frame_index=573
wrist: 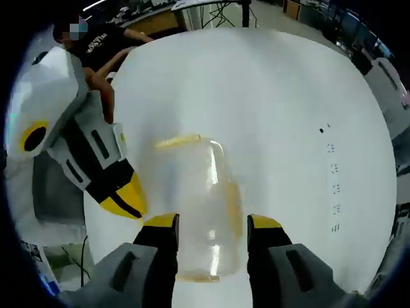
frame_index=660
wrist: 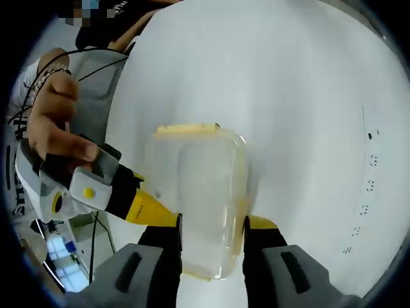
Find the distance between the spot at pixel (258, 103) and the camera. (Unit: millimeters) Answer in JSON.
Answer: {"result_mm": 169}
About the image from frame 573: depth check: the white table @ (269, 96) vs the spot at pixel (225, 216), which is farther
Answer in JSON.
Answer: {"result": "white table @ (269, 96)"}
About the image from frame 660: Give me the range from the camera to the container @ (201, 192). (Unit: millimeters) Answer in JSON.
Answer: {"result_mm": 188}
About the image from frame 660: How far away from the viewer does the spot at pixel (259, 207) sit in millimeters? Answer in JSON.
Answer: {"result_mm": 168}
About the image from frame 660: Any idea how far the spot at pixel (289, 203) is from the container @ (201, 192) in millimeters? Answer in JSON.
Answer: {"result_mm": 125}
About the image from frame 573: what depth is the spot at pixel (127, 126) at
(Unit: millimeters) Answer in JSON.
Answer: {"result_mm": 265}
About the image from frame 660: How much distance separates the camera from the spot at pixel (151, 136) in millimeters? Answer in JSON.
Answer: {"result_mm": 226}
